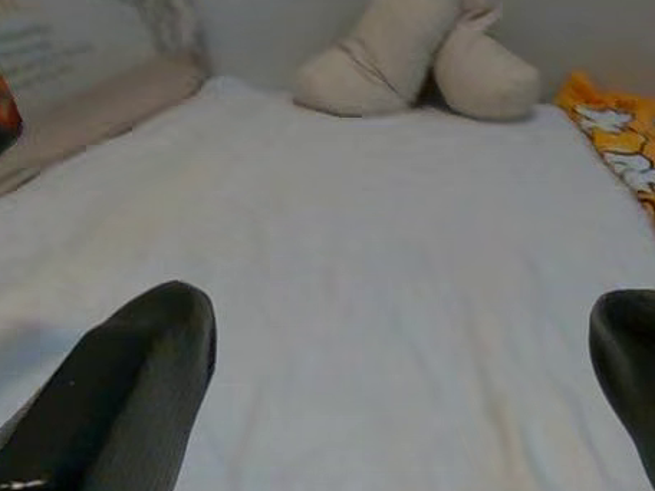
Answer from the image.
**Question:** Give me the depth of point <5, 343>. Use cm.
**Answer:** 47.1 centimeters

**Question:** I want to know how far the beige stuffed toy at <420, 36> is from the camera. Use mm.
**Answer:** 1068 millimeters

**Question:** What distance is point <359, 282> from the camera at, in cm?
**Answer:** 56.2 centimeters

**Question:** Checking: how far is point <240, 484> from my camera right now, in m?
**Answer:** 0.354 meters

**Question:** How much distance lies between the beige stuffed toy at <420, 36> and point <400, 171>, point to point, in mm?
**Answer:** 369 millimeters

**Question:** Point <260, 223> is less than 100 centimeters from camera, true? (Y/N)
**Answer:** Y

